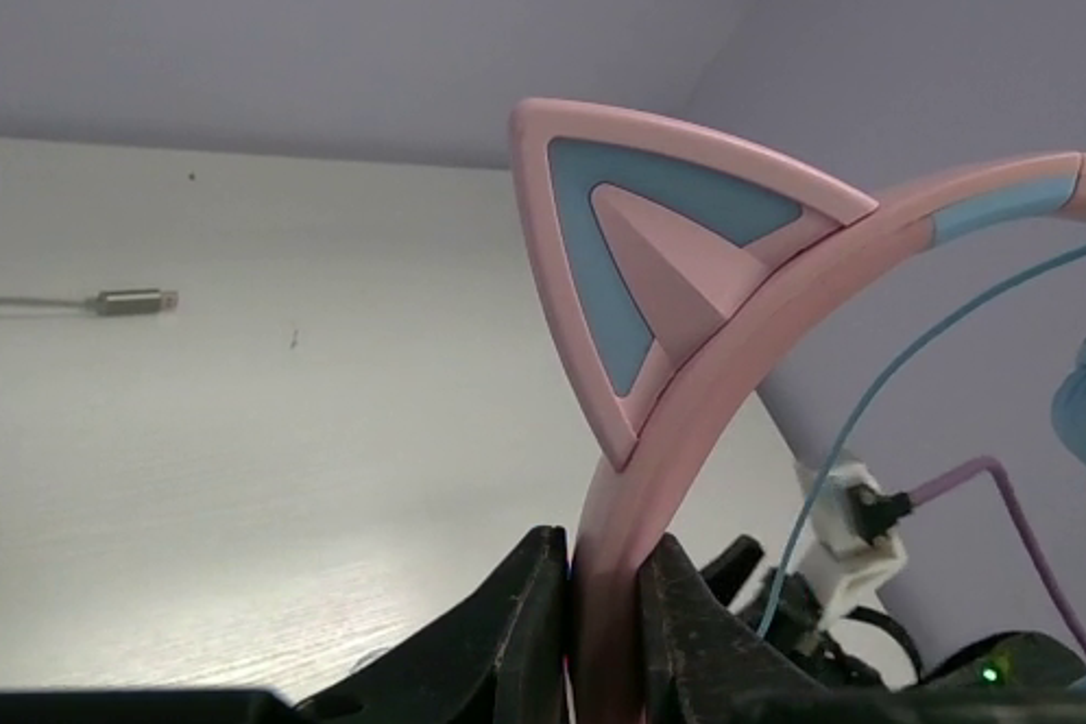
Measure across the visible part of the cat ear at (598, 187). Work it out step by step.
True span ≈ 4.1 cm
Opposite edges: (518, 107), (730, 318)
Span in the image = √((730 - 518)² + (318 - 107)²) = 299 px
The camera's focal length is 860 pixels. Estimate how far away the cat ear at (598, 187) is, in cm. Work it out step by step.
Distance = focal length · true span / span in the image = 860 · 4.1 / 299 = 11.8 cm
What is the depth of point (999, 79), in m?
0.681
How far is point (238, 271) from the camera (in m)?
0.632
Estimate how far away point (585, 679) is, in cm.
13.1
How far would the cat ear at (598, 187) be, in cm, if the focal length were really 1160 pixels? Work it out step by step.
Distance = focal length · true span / span in the image = 1160 · 4.1 / 299 = 15.9 cm
